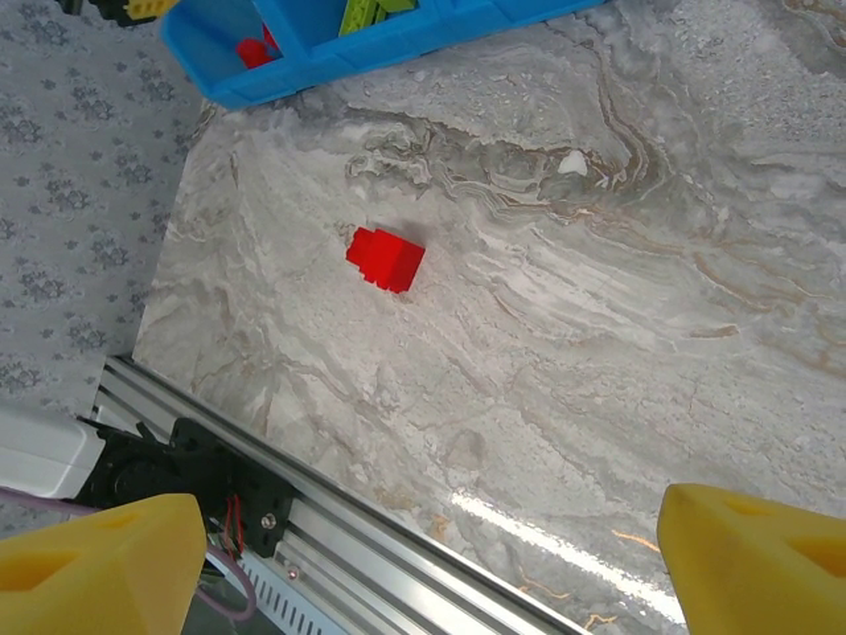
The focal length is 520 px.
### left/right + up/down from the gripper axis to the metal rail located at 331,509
0.081 meters to the left; 0.268 meters down.

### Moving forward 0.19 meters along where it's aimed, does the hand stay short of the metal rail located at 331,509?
Yes.

